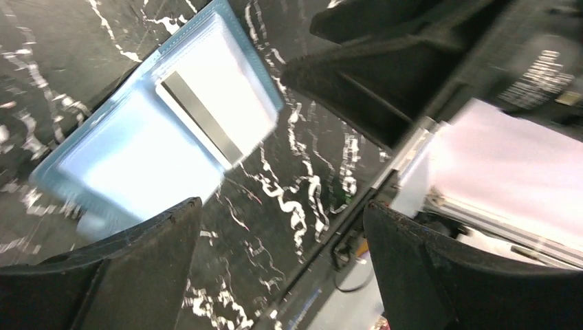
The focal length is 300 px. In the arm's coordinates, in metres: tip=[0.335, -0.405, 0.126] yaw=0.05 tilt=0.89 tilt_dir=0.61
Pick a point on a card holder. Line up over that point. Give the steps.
Card holder: at (187, 117)
Spot straight below the gripper: (184, 151)
Gap right in the picture ≈ 0.004 m
Gap up in the picture ≈ 0.025 m
Picture right, in the arm's axes = (cos(yaw), sin(yaw)) = (cos(0.05), sin(0.05)) = (0.999, 0.050)
Picture up, in the arm's axes = (-sin(yaw), cos(yaw)) = (-0.050, 0.999)
Move = gap right * picture right + gap up * picture up = 0.004 * (0.999, 0.050) + 0.025 * (-0.050, 0.999) = (0.003, 0.025) m
Goal = tip + move = (0.335, -0.405) + (0.003, 0.025) = (0.338, -0.380) m
Distance to move = sqrt(0.003^2 + 0.025^2) = 0.025 m
Already lined up (within 0.02 m)? 0.025 >= 0.02, so no
